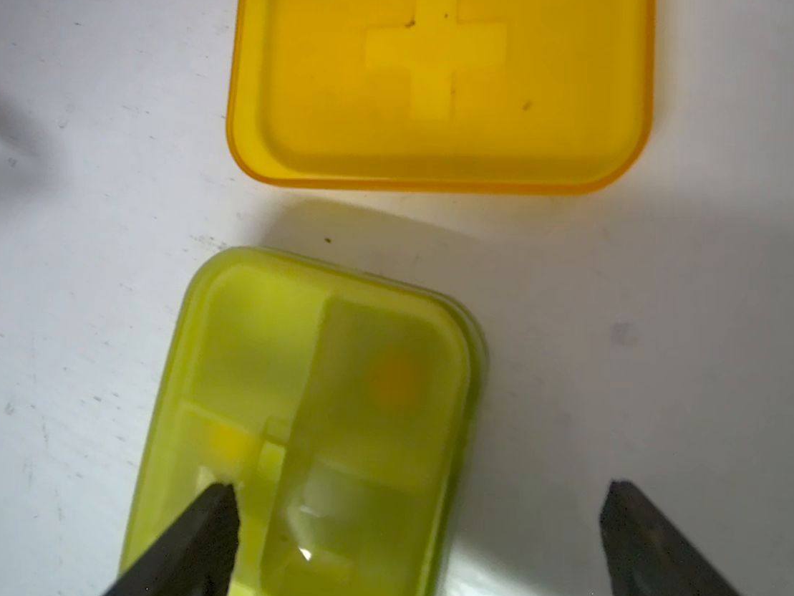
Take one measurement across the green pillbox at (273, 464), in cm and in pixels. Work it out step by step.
Physical span ≈ 7.1 cm
Endpoints: (148, 437), (452, 504)
Span in pixels = √((452 − 148)² + (504 − 437)²) = 311 px
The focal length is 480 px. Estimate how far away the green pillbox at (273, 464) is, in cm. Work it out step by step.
Depth = focal length × physical span / span in pixels = 480 × 7.1 / 311 = 11.0 cm
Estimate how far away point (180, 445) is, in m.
0.109
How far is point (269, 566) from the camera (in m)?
0.102
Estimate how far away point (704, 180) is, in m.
0.104
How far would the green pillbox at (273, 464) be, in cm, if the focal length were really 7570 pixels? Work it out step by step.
Depth = focal length × physical span / span in pixels = 7570 × 7.1 / 311 = 172.8 cm
